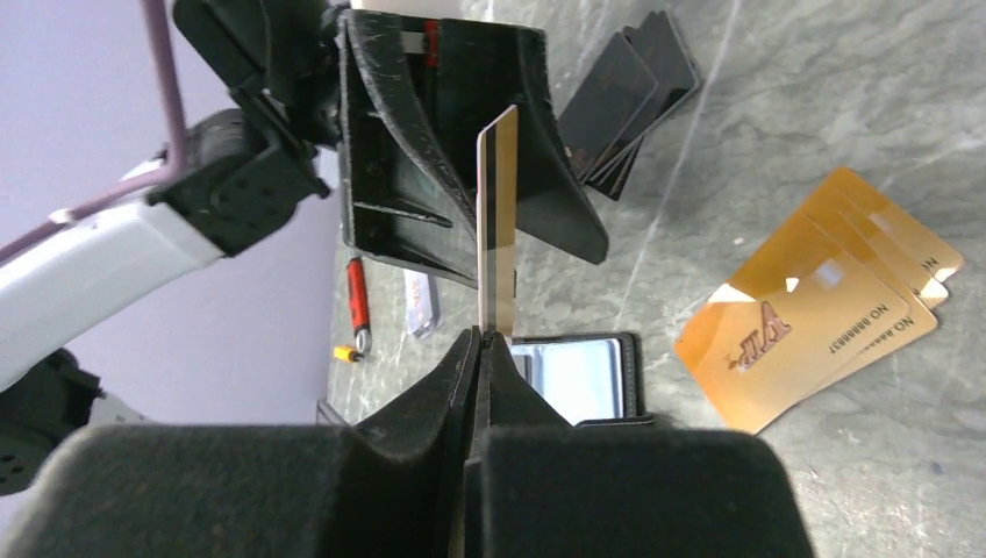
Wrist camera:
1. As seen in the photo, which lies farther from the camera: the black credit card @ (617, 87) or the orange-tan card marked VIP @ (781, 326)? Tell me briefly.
That's the black credit card.
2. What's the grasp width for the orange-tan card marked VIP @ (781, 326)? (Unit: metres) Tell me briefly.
Close to 0.055 meters.
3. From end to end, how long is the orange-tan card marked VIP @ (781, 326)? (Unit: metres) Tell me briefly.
It comes to about 0.084 meters.
